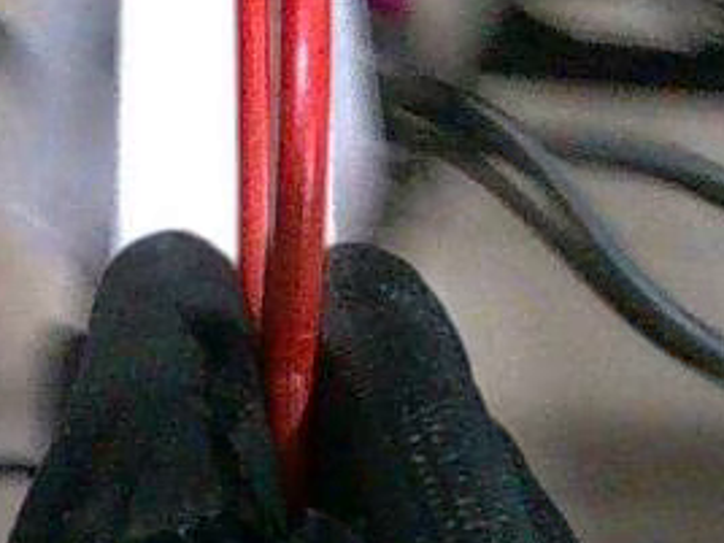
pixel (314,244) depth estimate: 7.9 cm
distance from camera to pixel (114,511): 5.9 cm
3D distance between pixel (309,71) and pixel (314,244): 1.3 cm
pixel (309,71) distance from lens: 8.0 cm
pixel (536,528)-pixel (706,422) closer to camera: Pixel (536,528)
